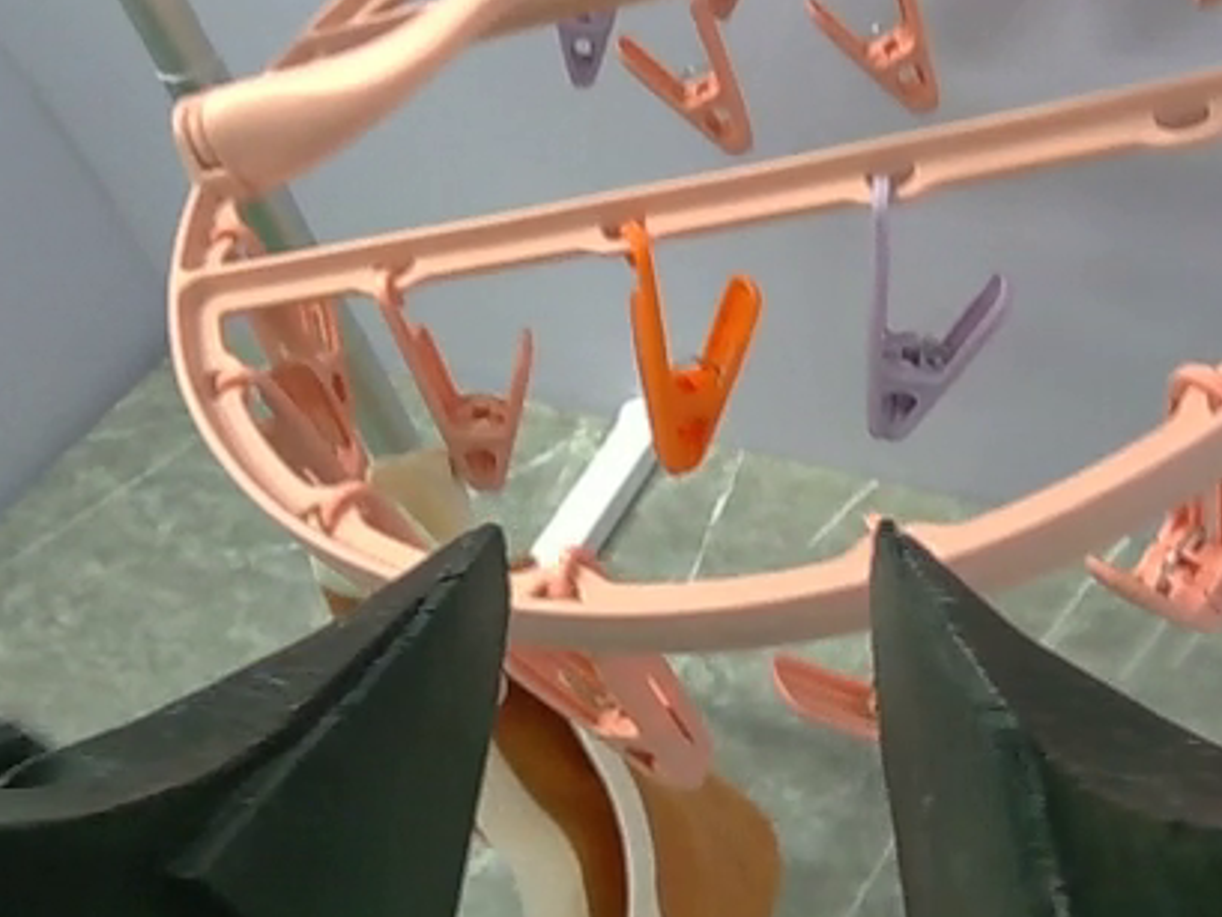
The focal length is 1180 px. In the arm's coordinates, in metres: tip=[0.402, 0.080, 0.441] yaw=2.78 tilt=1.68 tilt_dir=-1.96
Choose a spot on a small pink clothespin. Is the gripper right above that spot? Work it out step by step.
Small pink clothespin: pixel (625, 700)
Where the gripper would land: below the image
Gap right in the image ≈ -0.036 m
Gap up in the image ≈ 0.038 m
Image right, in the arm's axes = (cos(yaw), sin(yaw)) = (cos(2.78), sin(2.78)) = (-0.935, 0.354)
Image up, in the arm's axes = (-sin(yaw), cos(yaw)) = (-0.354, -0.935)
Move = gap right · image right + gap up · image up = -0.036 · (-0.935, 0.354) + 0.038 · (-0.354, -0.935) = (0.020, -0.048) m
New position = tip + move = (0.402, 0.080) + (0.020, -0.048) = (0.422, 0.032) m
Length of the move = √(0.020² + (-0.048)²) = 0.052 m
Lined up (within 0.02 m)? 0.052 ≥ 0.02, so no
